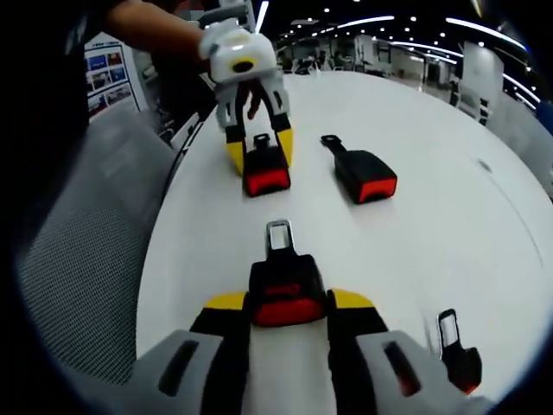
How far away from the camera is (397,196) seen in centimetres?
17.2

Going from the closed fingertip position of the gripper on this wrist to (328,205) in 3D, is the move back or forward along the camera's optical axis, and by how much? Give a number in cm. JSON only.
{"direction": "forward", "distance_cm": 5.3}

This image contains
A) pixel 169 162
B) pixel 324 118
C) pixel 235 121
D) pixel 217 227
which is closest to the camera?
pixel 217 227

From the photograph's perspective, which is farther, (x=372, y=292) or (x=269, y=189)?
(x=269, y=189)

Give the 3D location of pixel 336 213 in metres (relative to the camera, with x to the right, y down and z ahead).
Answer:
(0.052, 0.001, 0.170)

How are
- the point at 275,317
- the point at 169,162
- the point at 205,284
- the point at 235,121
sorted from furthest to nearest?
the point at 169,162 → the point at 235,121 → the point at 205,284 → the point at 275,317

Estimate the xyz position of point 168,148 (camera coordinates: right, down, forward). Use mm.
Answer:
(-230, -128, 300)

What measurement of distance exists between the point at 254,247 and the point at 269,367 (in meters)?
0.10

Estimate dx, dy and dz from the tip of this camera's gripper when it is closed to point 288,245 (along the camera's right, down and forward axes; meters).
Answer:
(0.000, -0.035, 0.016)

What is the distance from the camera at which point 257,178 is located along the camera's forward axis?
0.19 m

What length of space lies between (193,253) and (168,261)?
0.108 ft

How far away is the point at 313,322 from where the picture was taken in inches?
4.23

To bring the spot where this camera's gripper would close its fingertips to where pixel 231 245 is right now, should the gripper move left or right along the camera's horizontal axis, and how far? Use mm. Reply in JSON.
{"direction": "left", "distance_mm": 52}

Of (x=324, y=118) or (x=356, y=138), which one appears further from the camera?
(x=324, y=118)

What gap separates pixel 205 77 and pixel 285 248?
1.06m

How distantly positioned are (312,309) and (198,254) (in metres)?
0.12

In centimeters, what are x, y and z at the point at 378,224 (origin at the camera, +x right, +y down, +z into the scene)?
(8.9, 1.2, 15.3)

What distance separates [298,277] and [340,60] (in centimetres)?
609.7

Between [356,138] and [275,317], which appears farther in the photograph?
[356,138]

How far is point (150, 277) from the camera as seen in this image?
146mm

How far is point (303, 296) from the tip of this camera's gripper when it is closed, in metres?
0.03

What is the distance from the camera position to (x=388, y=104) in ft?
1.38

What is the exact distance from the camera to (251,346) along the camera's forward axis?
3.95 inches

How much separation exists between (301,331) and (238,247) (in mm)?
91

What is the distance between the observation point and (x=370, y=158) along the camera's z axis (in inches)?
7.02

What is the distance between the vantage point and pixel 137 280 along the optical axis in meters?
0.15

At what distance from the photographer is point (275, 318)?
10.1 cm
